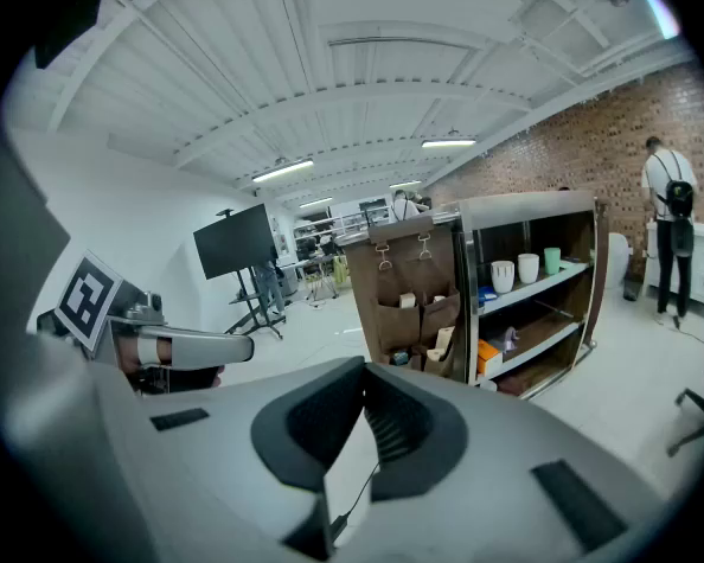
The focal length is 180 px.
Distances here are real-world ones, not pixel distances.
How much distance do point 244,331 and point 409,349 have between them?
3006 millimetres

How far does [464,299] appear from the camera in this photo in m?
0.433

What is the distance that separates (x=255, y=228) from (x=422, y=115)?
10.682ft

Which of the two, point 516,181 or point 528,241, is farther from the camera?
point 516,181

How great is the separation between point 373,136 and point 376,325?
12.633 feet

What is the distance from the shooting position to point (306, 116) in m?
1.971

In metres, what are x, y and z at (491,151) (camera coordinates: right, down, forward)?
(2.845, -2.667, 2.518)

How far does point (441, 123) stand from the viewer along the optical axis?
243.2cm

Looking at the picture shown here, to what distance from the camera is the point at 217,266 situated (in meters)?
2.234

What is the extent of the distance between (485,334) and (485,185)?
13.321 ft

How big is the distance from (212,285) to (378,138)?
4.109 metres

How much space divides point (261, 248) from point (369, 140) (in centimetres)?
299.4

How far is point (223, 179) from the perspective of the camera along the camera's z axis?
3028 millimetres

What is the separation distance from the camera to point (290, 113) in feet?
5.516

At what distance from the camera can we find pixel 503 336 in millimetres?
603

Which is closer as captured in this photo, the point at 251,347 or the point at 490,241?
the point at 251,347

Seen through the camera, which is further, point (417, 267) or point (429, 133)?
point (429, 133)

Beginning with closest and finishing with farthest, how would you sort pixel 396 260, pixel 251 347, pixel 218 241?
pixel 251 347, pixel 396 260, pixel 218 241

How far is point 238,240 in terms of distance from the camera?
84.44 inches

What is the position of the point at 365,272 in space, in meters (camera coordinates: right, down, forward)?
(0.034, -0.023, 0.441)

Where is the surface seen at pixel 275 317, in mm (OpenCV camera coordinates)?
(-1328, 624, 2981)

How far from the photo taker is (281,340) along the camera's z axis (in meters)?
2.263

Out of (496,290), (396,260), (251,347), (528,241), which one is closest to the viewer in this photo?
(251,347)
